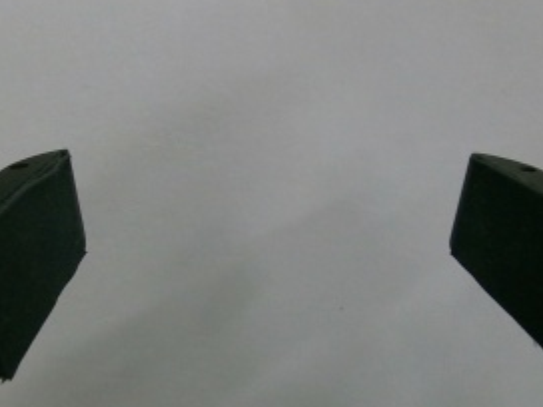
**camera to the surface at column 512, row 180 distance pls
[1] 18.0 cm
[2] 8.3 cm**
2

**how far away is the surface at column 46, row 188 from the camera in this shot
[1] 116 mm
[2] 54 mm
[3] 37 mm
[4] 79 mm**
4

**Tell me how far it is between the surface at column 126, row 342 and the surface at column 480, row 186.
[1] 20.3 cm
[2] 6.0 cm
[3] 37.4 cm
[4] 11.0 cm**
4

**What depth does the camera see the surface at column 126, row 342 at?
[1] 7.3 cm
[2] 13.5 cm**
2

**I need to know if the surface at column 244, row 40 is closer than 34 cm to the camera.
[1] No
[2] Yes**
2

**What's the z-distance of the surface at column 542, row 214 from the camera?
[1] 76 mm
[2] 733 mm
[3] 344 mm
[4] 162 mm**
1

